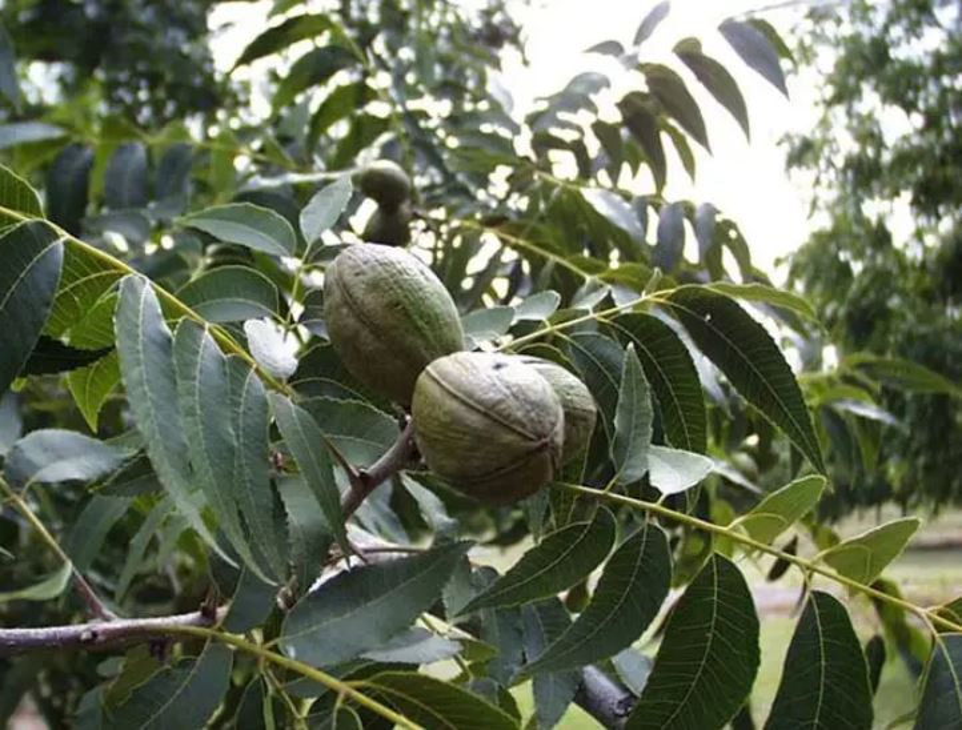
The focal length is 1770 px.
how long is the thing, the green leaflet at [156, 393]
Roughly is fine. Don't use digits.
ten centimetres
